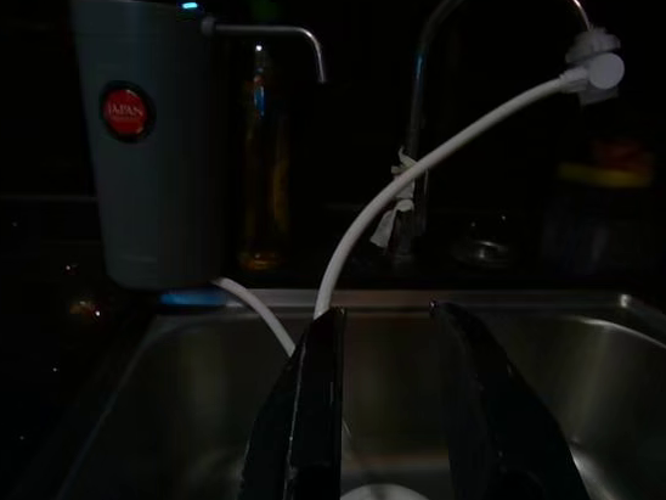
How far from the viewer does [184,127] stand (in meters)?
0.42

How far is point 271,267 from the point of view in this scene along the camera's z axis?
0.54m

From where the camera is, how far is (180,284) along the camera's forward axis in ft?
1.54

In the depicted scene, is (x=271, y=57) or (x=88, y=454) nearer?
(x=88, y=454)

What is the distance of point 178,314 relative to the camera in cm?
48.1

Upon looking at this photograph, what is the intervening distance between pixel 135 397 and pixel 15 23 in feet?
1.32

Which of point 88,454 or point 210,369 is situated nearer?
point 88,454

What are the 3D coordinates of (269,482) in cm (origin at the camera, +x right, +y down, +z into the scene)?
(-0.8, 2.9, 6.2)

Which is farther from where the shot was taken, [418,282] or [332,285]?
[418,282]

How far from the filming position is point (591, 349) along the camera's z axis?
20.21 inches

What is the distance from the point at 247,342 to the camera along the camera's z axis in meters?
0.50

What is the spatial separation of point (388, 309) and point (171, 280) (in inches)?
8.56

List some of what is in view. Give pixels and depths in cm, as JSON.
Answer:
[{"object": "steel sink", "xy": [642, 376], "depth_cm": 48.3}]

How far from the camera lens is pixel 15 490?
0.24m

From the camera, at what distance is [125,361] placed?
399 mm

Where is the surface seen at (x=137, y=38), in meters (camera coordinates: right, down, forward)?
(-0.153, -0.166, 0.389)

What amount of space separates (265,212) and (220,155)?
0.269 feet

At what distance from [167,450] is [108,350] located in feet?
0.45
